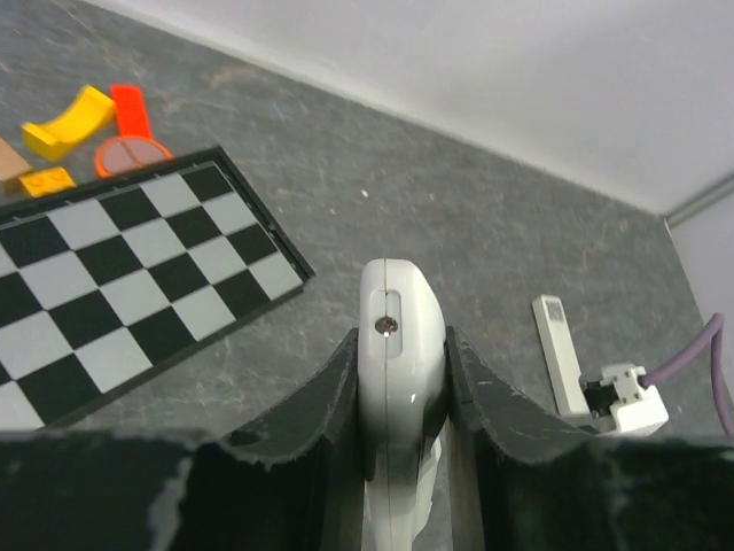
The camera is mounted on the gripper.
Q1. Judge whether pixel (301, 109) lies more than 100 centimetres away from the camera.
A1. No.

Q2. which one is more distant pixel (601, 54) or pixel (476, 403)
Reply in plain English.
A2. It would be pixel (601, 54).

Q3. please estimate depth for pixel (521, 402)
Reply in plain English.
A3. 8.8 centimetres, roughly.

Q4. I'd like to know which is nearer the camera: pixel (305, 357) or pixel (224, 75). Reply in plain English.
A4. I'd say pixel (305, 357).

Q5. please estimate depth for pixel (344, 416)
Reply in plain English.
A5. Pixel (344, 416) sits about 8.7 centimetres away.

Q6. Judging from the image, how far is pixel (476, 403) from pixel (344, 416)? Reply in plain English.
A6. Straight line: 2.4 centimetres.

